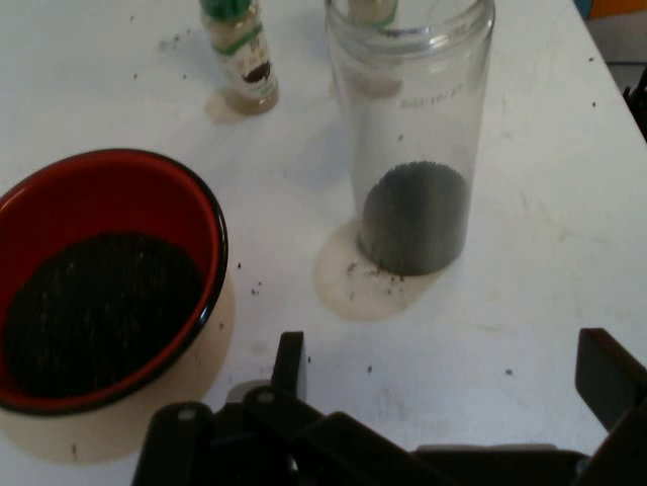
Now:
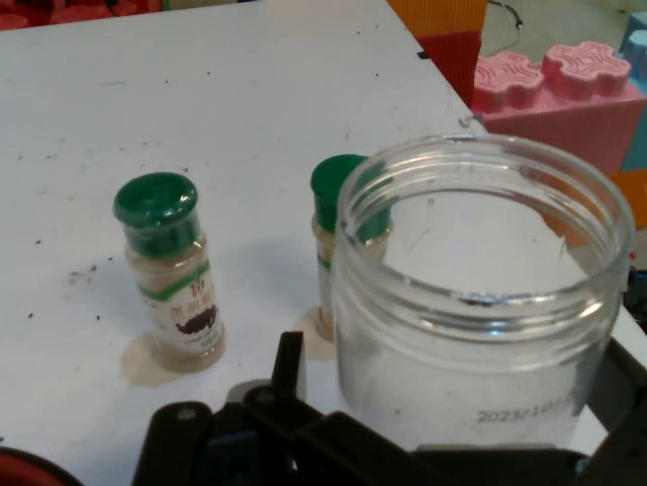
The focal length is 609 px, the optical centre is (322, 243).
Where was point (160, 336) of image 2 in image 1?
[231, 88]
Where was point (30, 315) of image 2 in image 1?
[135, 75]
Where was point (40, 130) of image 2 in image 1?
out of view
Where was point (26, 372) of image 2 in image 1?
[139, 115]
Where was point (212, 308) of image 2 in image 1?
[267, 63]
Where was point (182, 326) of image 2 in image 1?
[245, 77]
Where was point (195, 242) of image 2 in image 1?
[250, 6]
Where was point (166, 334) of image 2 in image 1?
[235, 85]
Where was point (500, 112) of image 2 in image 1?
out of view
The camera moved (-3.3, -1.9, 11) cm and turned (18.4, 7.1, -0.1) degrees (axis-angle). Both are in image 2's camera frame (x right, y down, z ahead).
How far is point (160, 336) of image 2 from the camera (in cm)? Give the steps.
Same point in image 1: (231, 88)
Lens distortion: small
Without the rotation = (231, 88) rotated by (-18.4, -7.1, 0.1) degrees = (155, 285)
Disparity in y = 285 - 336 = -51 px
Pixels from centre = 285 - 243 = 42 px
Depth = (focal length · move down - pixels from centre · move ahead) / disparity = (609 · (-1.9) - 42 · 11) / (-51) = (-1157.1 - 462) / (-51) = -1619.1 / (-51) = 31.7 cm
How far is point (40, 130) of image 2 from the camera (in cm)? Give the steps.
Same point in image 1: out of view, so can't triangulate
Depth by eye ≈ 51.3 cm
